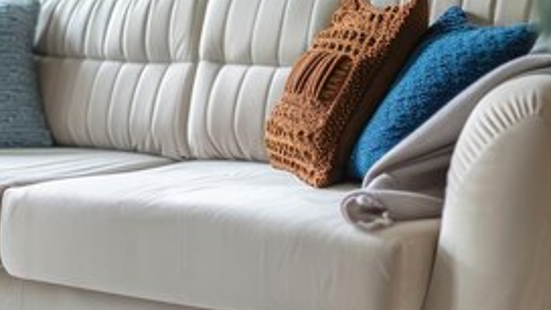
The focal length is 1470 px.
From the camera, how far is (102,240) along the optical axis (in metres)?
2.58

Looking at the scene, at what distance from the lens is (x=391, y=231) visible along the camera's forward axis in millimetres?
2274

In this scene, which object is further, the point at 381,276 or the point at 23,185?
the point at 23,185

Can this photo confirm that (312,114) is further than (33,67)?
No

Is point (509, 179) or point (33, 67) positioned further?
point (33, 67)

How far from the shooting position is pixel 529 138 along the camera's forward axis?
218 cm

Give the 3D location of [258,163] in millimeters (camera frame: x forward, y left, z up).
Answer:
(3095, 36, -17)

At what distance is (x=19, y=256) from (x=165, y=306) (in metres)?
0.32

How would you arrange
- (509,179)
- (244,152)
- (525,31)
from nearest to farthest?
(509,179) → (525,31) → (244,152)

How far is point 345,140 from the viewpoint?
2691 mm

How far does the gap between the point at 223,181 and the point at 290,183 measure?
0.13 m

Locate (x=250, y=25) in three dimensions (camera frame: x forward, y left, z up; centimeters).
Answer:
(317, 5, 28)

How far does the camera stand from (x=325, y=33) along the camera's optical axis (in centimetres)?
290

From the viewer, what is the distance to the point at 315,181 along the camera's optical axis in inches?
106

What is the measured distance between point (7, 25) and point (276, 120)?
33.0 inches

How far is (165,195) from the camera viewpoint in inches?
101

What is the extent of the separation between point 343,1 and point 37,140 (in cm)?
82

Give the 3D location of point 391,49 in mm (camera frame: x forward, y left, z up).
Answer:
(2704, -212, 192)

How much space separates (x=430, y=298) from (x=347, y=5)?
2.78 ft

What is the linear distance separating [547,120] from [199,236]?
613mm

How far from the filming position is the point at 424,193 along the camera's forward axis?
7.98ft

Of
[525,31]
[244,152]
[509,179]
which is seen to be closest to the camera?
[509,179]

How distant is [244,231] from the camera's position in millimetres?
2403
